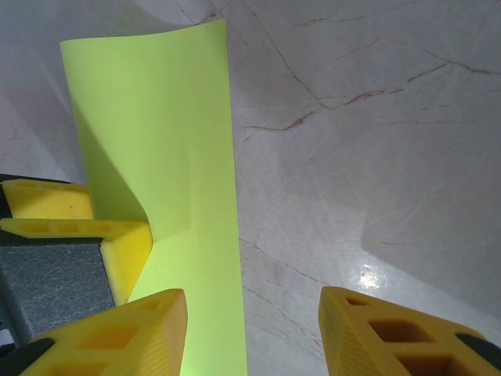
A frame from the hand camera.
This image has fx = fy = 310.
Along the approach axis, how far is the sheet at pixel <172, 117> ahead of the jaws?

2.9 inches

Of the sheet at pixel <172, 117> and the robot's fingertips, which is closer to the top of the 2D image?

The sheet at pixel <172, 117>

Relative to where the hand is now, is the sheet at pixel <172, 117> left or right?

Left

